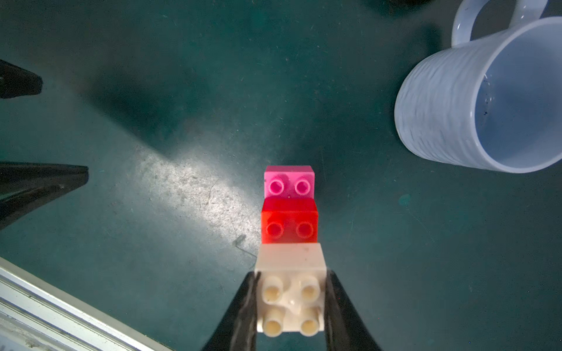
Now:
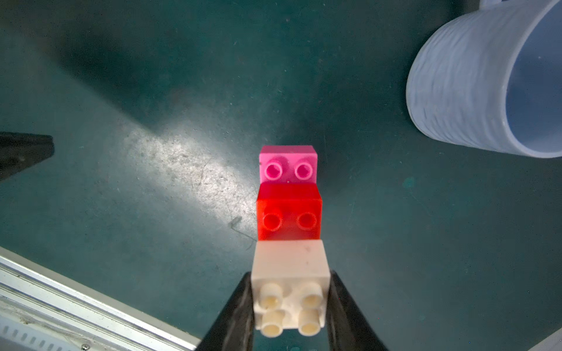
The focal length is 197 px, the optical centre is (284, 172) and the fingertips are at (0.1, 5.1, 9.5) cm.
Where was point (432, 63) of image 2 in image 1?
[414, 92]
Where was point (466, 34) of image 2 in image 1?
[440, 68]
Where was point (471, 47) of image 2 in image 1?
[444, 79]
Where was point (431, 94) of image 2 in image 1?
[415, 118]
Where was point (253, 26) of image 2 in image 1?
[257, 65]
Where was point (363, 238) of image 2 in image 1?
[363, 255]
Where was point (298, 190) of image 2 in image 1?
[297, 203]
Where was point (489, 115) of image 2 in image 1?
[463, 136]
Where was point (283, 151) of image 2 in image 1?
[285, 170]
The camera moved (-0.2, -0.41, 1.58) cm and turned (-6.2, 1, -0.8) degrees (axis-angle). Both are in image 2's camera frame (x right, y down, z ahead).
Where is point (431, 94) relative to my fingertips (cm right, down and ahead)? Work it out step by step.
Match in image 1: (415, 118)
Lens distortion: small
Without the rotation = (415, 118) rotated by (6.2, -1, 0.8) degrees = (416, 97)
Shift in x = 416 - 431 = -15 px
Pixels from centre = 416 - 284 = 132 px
Depth = (focal length * move right - pixels from centre * move ahead) / shift = (197 * (-0.2) - 132 * 1.58) / (-15) = (-39.4 - 208.56) / (-15) = -247.96 / (-15) = 16.5 cm
Right of the camera ≈ 12.3 cm
Down from the camera ≈ -6.1 cm
Offset = (right, down, depth) - fingertips = (12.3, -6.1, 16.5) - (0.1, 5.1, 9.5) = (12.2, -11.2, 7.0) cm
Would the fingertips close on that exact spot? no
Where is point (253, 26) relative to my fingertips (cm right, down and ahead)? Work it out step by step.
Match in image 1: (257, 65)
Lens distortion: small
Without the rotation = (257, 65) rotated by (6.2, -1, 0.8) degrees = (253, 35)
Shift in y = 35 - 26 = 9 px, too small to triangulate
Estimated depth ≈ 17.4 cm
Right of the camera ≈ -2.8 cm
Down from the camera ≈ -12.0 cm
Offset = (right, down, depth) - fingertips = (-2.8, -12.0, 17.4) - (0.1, 5.1, 9.5) = (-2.9, -17.1, 7.9) cm
Would the fingertips close on that exact spot? no
